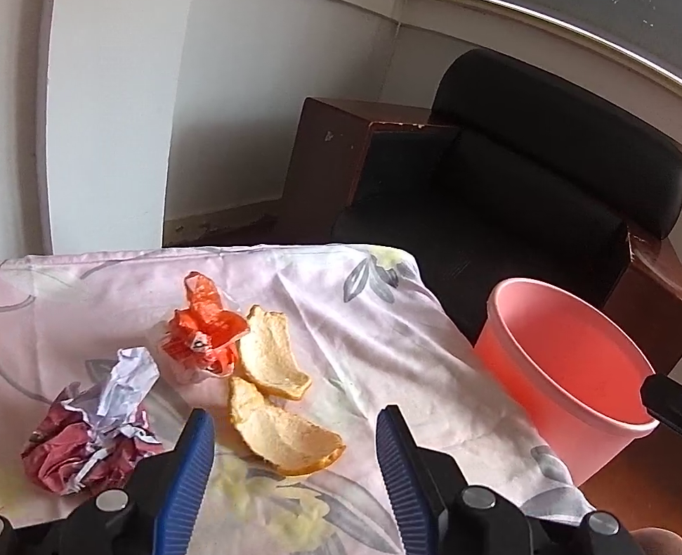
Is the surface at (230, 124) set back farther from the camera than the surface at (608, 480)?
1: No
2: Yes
2

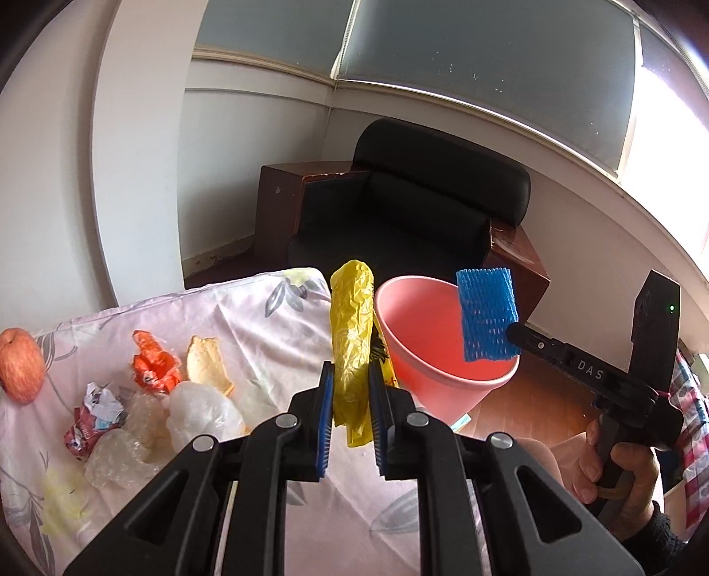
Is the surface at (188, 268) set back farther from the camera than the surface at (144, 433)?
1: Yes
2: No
1

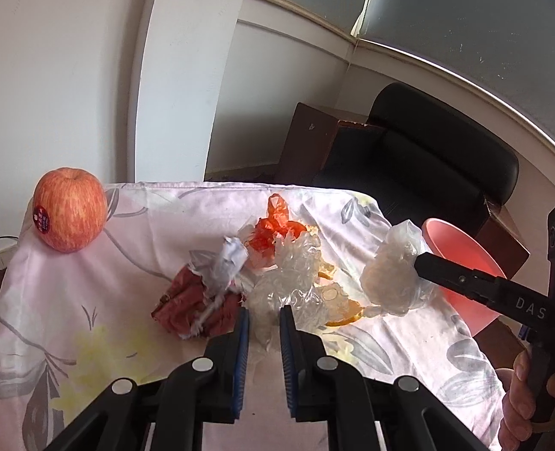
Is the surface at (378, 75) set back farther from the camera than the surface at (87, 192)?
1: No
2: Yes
2

